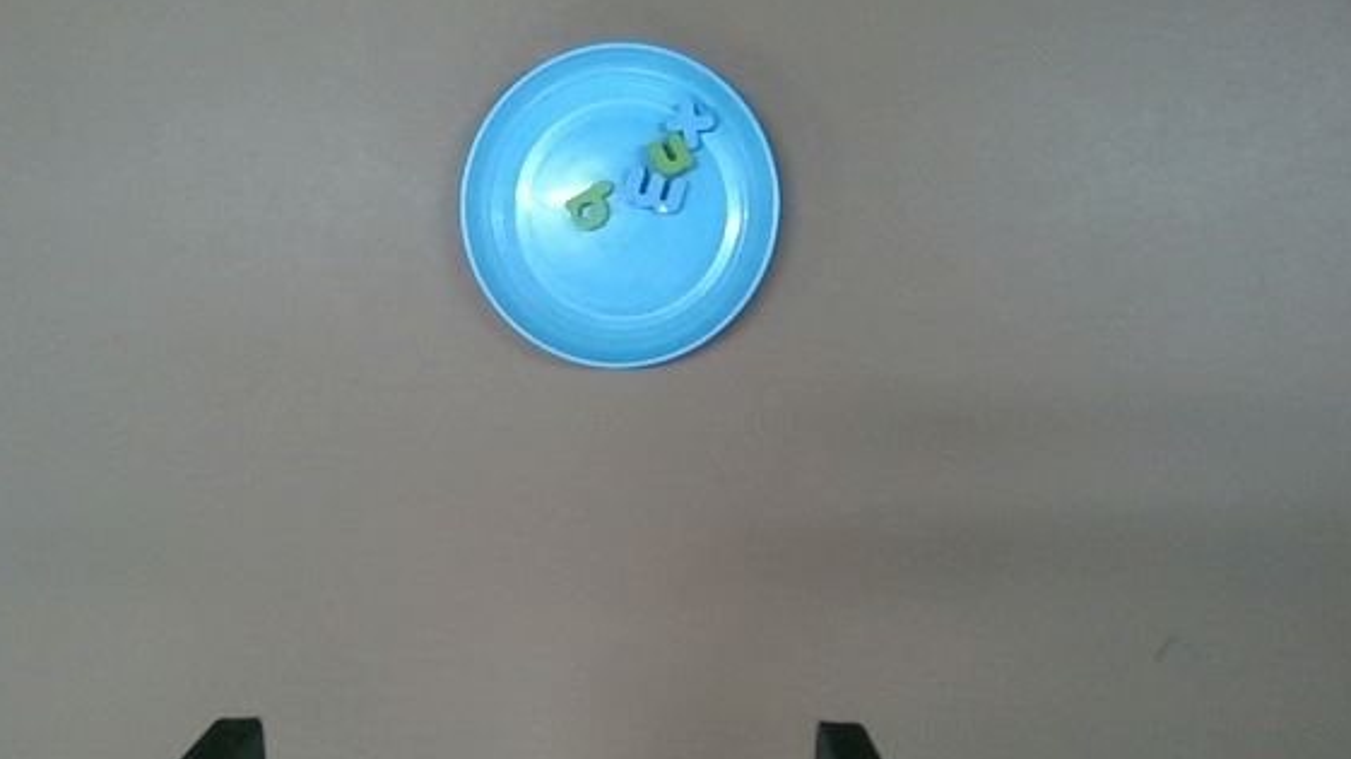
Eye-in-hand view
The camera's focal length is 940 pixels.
> how wide would u say the blue plate is
(in millimeters) No need to be exact. Number only.
200
> Report the depth value at the blue plate. (in millimeters) No need to be exact. Number only.
613
